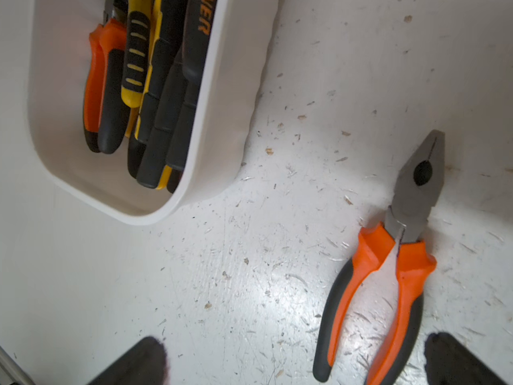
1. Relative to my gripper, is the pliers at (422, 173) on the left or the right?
right
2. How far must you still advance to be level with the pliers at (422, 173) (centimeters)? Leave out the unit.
7.6
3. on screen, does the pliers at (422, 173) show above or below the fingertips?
above
